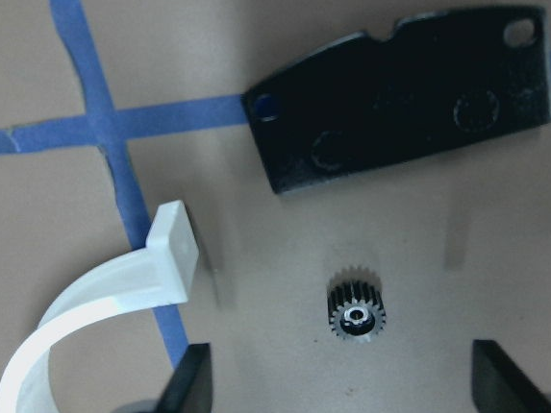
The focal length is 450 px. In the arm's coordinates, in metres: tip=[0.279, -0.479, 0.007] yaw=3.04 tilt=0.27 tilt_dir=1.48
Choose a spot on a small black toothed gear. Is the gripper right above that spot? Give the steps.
Small black toothed gear: at (356, 311)
Where the gripper would land: (337, 338)
Offset right in the picture ~ 0.007 m
Offset up in the picture ~ 0.010 m
Picture right, in the arm's axes = (cos(yaw), sin(yaw)) = (cos(3.04), sin(3.04)) = (-0.995, 0.101)
Picture up, in the arm's axes = (-sin(yaw), cos(yaw)) = (-0.101, -0.995)
Move = offset right * picture right + offset up * picture up = 0.007 * (-0.995, 0.101) + 0.010 * (-0.101, -0.995) = (-0.008, -0.009) m
Target = tip + move = (0.279, -0.479) + (-0.008, -0.009) = (0.271, -0.488) m
Distance to move = sqrt((-0.008)**2 + (-0.009)**2) = 0.012 m
Lined up (within 0.02 m)? 0.012 < 0.02, so yes
